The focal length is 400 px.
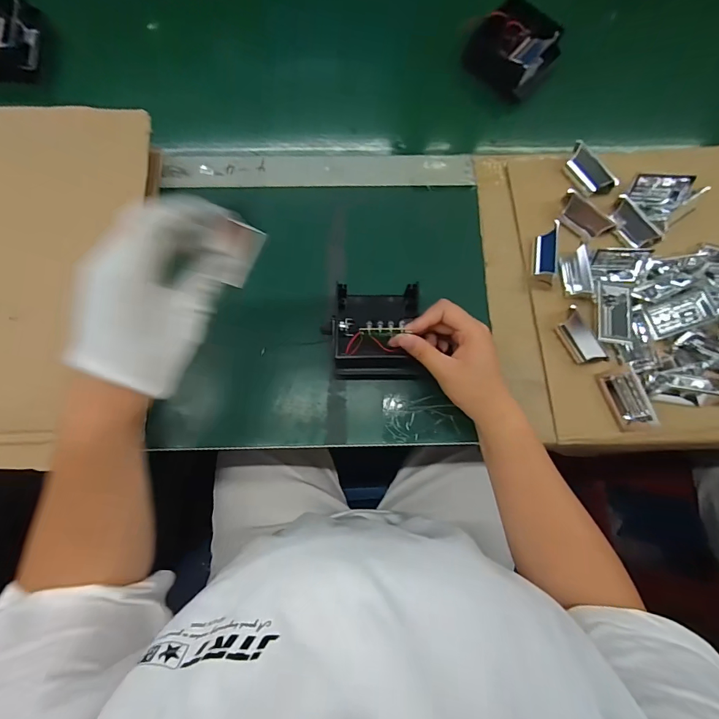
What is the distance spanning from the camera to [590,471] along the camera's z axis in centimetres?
108.4

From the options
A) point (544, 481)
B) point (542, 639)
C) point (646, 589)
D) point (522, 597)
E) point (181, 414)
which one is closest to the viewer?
point (542, 639)

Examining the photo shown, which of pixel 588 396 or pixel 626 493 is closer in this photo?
pixel 588 396

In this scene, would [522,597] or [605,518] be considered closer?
[522,597]

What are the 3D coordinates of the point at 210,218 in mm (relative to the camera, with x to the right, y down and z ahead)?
(-95, -89, 253)

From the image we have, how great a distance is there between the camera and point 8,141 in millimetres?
468

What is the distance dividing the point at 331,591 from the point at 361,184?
0.430 metres

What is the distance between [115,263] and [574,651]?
374 mm

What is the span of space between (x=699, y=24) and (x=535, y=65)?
21.41 inches

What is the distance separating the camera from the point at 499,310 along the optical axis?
0.445m

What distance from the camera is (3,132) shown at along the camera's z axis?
46.0 centimetres

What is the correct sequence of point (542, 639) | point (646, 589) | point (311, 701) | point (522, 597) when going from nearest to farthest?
point (311, 701) → point (542, 639) → point (522, 597) → point (646, 589)

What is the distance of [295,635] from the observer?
22.4 cm

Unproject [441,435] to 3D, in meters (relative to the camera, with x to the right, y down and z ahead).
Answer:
(0.083, 0.079, 0.413)

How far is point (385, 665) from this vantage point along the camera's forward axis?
0.216 metres

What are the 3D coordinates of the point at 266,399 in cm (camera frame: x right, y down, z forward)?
(-11.5, 5.0, 48.5)

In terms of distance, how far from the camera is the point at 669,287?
17.76 inches

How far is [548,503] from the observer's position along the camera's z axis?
0.368m

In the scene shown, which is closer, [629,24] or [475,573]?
[475,573]

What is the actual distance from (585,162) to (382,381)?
13.00 inches

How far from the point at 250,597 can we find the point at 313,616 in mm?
45

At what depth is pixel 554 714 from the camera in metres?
0.205

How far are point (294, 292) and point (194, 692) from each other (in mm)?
398
